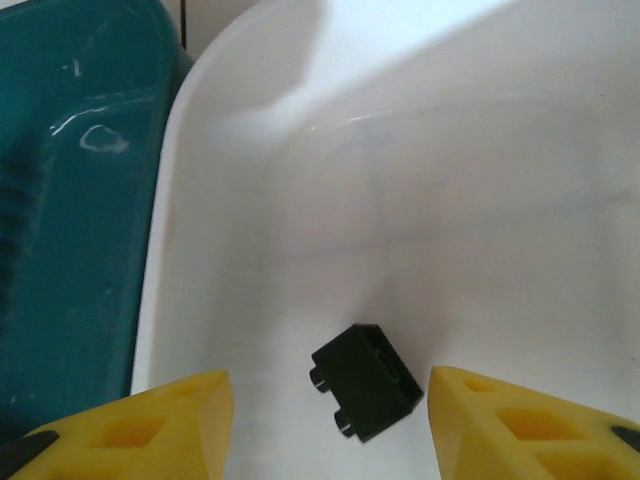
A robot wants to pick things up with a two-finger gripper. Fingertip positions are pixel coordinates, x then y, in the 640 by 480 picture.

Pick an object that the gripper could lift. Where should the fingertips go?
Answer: [[318, 412], [424, 340]]

